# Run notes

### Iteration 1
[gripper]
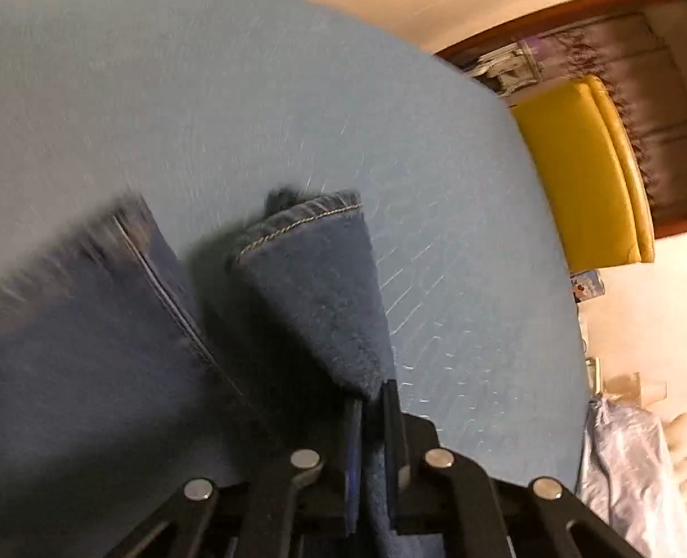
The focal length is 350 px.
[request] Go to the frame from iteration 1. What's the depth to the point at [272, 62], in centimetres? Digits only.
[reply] 21.8
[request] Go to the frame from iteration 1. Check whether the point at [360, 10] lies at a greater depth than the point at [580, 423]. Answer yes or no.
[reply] Yes

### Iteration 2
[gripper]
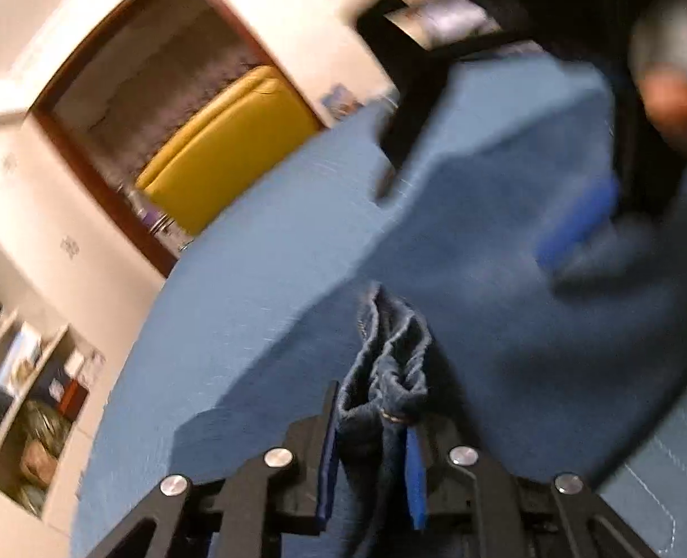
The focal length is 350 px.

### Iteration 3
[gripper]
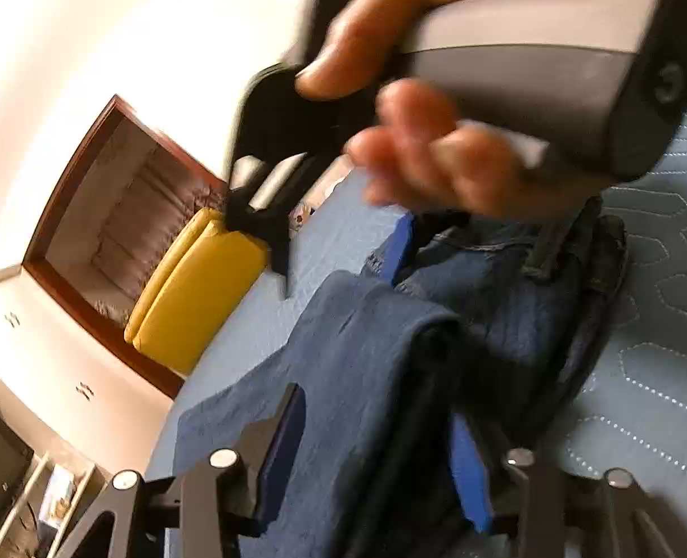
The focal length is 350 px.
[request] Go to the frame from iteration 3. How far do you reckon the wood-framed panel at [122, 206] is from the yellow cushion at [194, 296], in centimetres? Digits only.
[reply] 266.4
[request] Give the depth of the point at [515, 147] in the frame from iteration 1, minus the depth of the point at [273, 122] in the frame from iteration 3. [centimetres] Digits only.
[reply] 78.5
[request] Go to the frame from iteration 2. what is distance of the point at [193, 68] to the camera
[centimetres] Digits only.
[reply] 288.9
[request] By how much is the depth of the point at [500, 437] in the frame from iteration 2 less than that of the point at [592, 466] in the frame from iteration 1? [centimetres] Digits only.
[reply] 82.7
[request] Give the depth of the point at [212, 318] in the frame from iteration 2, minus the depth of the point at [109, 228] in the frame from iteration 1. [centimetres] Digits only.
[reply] 39.5
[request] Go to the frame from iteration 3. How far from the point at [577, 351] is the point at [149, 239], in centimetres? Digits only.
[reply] 420.9
